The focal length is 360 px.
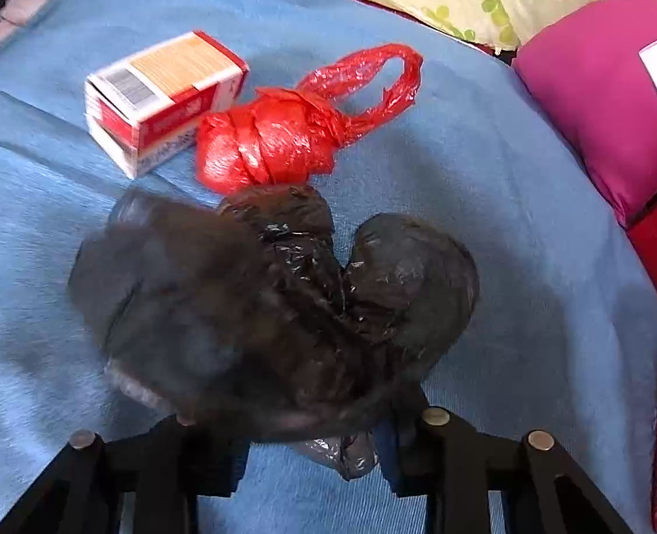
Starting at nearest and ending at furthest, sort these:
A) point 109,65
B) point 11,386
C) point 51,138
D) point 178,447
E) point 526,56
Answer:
point 178,447 → point 11,386 → point 51,138 → point 109,65 → point 526,56

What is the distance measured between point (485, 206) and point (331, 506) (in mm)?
207

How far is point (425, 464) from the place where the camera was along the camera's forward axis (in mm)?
71

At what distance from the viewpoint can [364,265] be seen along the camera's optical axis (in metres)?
0.10

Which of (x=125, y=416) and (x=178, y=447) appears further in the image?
(x=125, y=416)

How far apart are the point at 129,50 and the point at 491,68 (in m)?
0.50

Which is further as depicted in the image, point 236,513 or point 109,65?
point 109,65

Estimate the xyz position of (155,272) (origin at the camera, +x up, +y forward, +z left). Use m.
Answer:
(-0.001, 0.069, 0.036)

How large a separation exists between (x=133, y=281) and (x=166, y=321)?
0.49 inches

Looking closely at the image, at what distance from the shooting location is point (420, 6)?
53.1cm

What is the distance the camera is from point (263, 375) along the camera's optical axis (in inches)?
2.71

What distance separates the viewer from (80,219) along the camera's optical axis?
0.14 meters

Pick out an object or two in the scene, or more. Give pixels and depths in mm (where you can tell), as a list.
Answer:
- red-and-white carton (163, 91): 144 mm
- crumpled black plastic bag (273, 302): 76 mm
- pink pillow (624, 91)
- knotted red plastic bag (273, 138): 158 mm

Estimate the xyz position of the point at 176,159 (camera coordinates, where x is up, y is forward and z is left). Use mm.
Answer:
(61, 184, 86)

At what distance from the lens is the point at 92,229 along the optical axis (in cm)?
14.4

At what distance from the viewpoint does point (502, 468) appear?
6.5 centimetres

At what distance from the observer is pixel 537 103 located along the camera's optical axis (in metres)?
0.45

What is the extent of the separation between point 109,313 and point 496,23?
82.8 centimetres
